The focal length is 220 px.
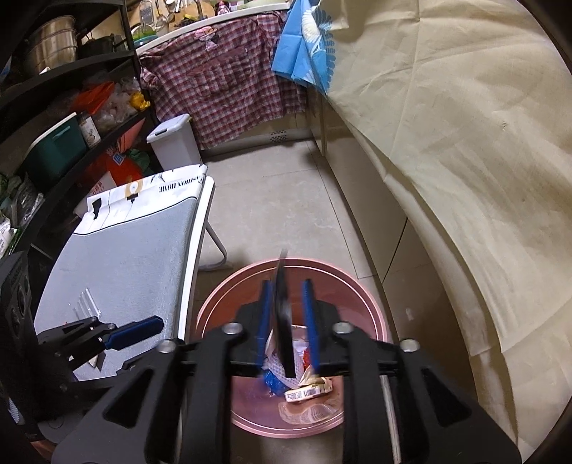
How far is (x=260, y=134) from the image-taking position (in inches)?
44.85

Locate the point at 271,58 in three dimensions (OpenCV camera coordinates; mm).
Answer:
(-64, -813, 771)

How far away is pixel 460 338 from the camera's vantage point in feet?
0.55

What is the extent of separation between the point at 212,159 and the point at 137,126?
498mm

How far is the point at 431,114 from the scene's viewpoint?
122mm

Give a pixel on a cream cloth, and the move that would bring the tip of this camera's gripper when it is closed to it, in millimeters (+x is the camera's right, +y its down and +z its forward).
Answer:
[465, 161], offset (114, -83, -29)

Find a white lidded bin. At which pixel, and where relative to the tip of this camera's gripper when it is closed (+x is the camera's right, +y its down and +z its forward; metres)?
(175,143), offset (-0.514, -0.460, 0.740)

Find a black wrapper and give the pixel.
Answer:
[284, 314]

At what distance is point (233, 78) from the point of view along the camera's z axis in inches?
33.50

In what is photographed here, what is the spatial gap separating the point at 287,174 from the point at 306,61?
1.763 feet

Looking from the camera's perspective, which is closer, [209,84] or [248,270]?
[248,270]

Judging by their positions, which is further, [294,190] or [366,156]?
[294,190]

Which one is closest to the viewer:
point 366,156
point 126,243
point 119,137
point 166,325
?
point 166,325

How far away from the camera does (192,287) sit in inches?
10.89

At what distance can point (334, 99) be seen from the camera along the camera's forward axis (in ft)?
1.00

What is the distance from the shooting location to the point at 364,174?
1.479ft

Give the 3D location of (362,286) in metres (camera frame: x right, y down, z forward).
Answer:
(0.100, 0.069, 0.271)

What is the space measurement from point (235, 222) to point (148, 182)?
15.74 inches

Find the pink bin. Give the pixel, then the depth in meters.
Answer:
[358, 286], 0.275 meters

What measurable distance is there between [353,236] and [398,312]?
0.35 metres

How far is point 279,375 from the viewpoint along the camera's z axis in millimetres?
361
